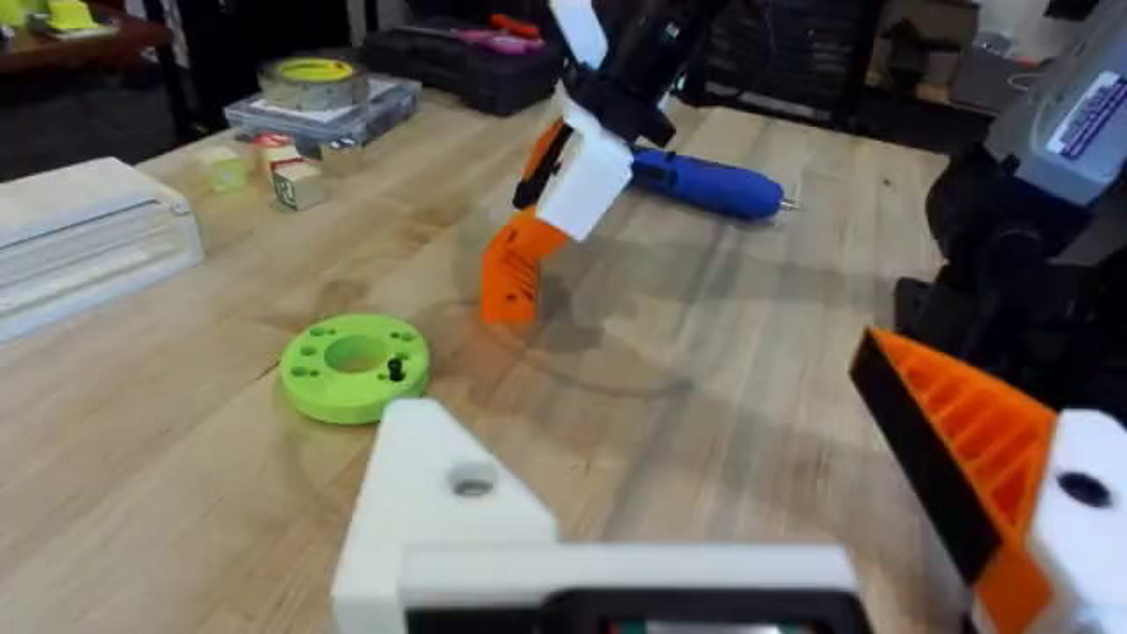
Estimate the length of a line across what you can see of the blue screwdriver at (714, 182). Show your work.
True span ≈ 4.4 cm
Opposite edges: (708, 210), (718, 165)
Apparent span = √((718 - 708)² + (210 - 165)²) = 46 px
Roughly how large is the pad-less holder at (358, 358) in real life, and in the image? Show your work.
True span ≈ 8.7 cm
Opposite edges: (280, 368), (428, 368)
Apparent span = 428 - 280 = 148 px
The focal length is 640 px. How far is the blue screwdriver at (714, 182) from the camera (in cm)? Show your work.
Depth = focal length · true span / apparent span = 640 · 4.4 / 46 = 61.2 cm
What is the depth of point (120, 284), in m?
0.452
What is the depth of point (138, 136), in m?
2.635
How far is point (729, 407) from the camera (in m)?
0.419
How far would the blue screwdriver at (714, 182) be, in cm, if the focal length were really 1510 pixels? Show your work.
Depth = focal length · true span / apparent span = 1510 · 4.4 / 46 = 144.4 cm
